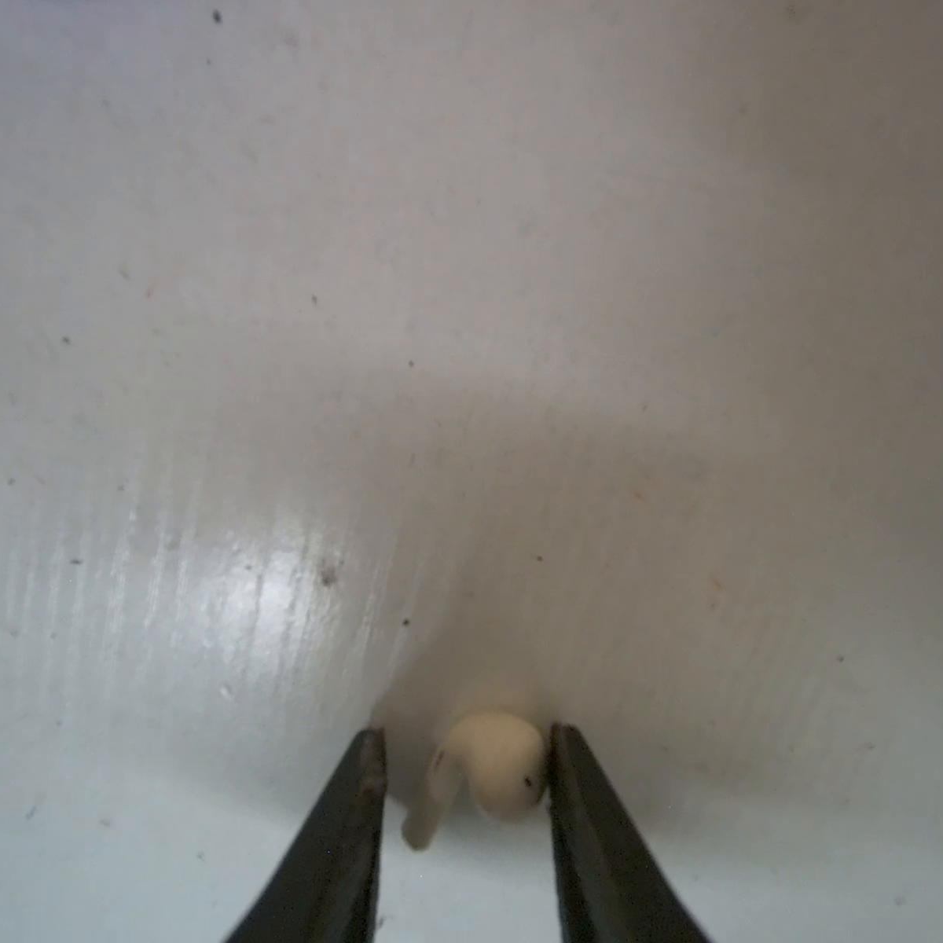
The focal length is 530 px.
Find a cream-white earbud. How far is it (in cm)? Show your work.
Location: (493, 748)
Endpoints: (429, 767), (530, 810)
Apparent span = sqrt((530 - 429)^2 + (810 - 767)^2) = 110 px
Real span ≈ 1.9 cm
Distance from the camera = focal length * real span / apparent span = 530 * 1.9 / 110 = 9.2 cm
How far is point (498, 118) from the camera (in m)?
0.077
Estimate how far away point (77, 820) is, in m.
0.096
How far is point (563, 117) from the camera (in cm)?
7.8
